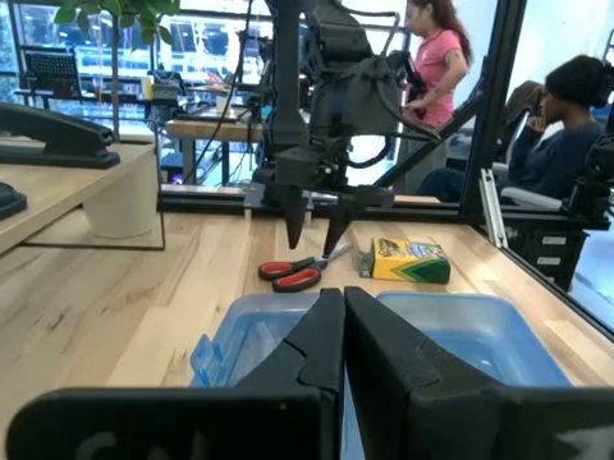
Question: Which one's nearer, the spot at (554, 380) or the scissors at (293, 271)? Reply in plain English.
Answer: Comparing the spot at (554, 380) with the scissors at (293, 271), the nearer to the camera is the spot at (554, 380).

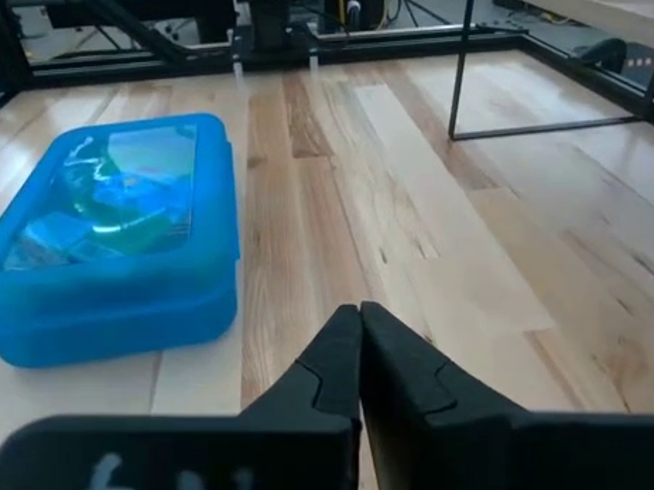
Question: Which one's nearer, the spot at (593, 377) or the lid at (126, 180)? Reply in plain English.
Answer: Comparing the spot at (593, 377) with the lid at (126, 180), the nearer to the camera is the spot at (593, 377).

